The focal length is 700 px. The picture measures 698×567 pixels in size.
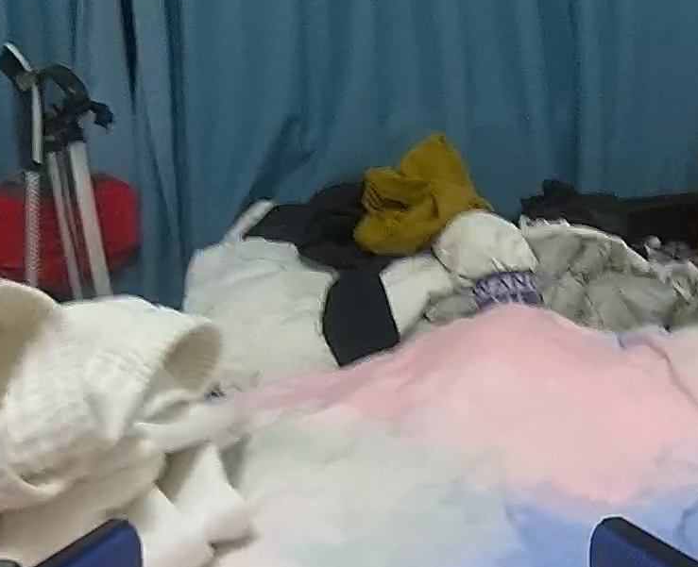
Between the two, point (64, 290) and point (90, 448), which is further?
point (64, 290)

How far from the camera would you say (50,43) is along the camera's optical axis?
1.485 metres

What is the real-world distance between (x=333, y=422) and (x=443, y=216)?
71.0cm

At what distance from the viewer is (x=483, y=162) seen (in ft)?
5.264

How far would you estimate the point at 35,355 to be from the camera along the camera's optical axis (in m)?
0.334

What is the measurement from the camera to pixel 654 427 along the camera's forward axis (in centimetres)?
45.6

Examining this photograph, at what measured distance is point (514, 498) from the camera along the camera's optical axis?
0.403 metres

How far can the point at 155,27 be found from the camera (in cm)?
149.2

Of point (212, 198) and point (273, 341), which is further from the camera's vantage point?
point (212, 198)

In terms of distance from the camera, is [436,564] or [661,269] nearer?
[436,564]

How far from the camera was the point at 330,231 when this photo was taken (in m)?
1.286

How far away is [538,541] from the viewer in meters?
0.367

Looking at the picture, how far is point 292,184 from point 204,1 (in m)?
0.473

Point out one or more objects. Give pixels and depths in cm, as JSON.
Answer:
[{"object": "pastel duvet", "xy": [638, 454], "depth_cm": 42.8}]

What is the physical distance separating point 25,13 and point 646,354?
5.050 feet

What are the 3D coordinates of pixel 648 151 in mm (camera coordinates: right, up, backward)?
(735, 343, -1623)

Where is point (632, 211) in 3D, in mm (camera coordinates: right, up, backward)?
(659, 180, -1559)

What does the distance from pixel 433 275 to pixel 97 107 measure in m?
0.657
